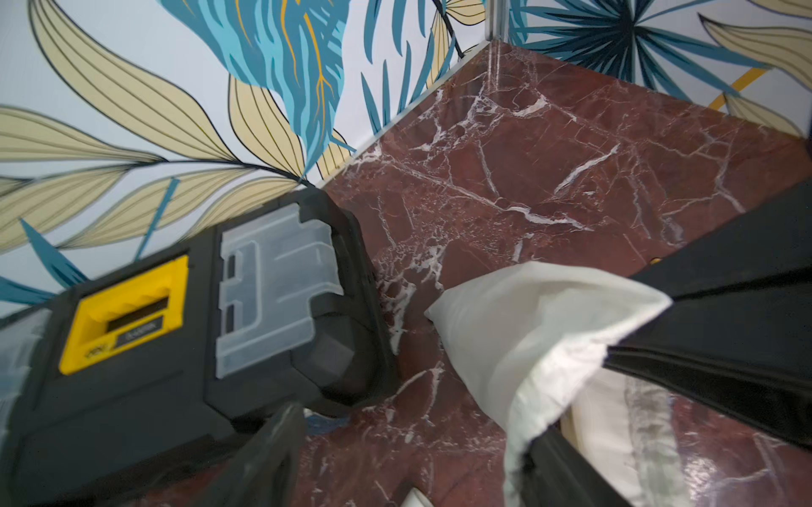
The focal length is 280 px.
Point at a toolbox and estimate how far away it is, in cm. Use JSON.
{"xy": [153, 365], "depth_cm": 22.8}
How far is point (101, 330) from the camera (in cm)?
27.4
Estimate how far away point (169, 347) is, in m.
0.233
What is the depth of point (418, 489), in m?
0.302
